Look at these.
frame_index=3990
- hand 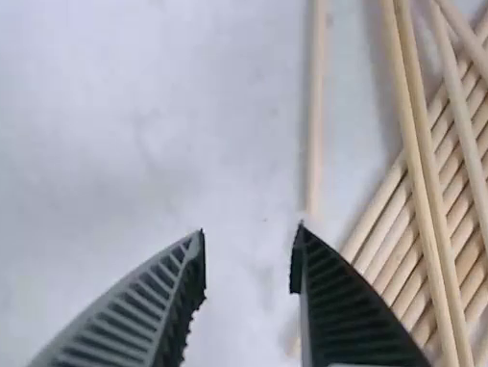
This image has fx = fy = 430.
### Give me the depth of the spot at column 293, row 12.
19.8 cm

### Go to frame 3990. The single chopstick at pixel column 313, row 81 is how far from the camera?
19.7 cm

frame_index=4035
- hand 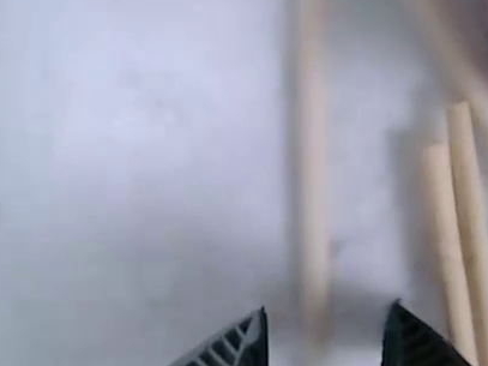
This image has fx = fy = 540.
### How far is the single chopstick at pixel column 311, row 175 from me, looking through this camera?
11.8 cm

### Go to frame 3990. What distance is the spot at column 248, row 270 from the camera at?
20.5 cm

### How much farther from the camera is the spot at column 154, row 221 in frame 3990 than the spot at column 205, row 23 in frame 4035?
9.9 cm

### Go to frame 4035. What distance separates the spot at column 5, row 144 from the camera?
12.3 cm

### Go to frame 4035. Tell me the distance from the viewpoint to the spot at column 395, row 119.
11.5 cm

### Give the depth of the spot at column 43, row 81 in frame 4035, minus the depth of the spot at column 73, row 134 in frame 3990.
-9.5 cm

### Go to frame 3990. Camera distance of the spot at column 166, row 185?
20.8 cm

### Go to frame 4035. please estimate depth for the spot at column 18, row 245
13.1 cm

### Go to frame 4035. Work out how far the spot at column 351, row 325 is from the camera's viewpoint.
12.7 cm

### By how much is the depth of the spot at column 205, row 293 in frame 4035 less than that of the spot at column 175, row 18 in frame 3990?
7.7 cm

